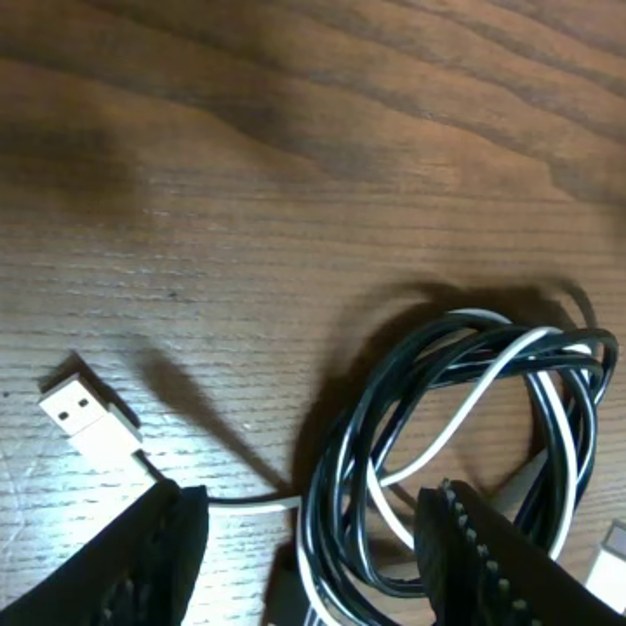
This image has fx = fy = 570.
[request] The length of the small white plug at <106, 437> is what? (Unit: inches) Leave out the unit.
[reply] 1.2
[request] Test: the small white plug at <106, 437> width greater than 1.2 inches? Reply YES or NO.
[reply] NO
